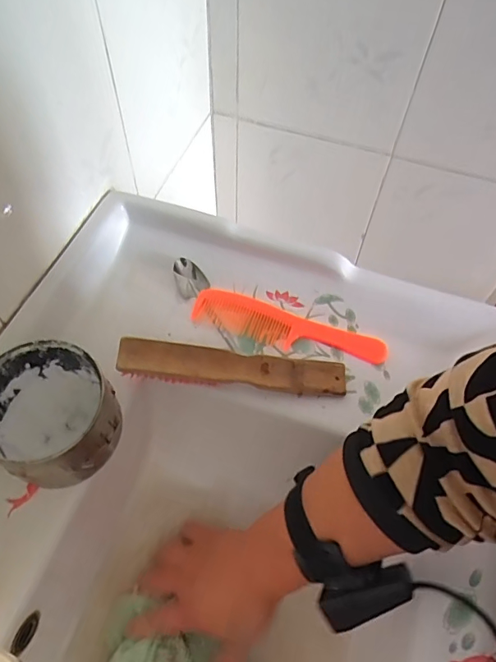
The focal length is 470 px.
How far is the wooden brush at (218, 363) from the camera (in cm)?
43.6
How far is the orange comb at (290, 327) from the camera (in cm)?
47.7
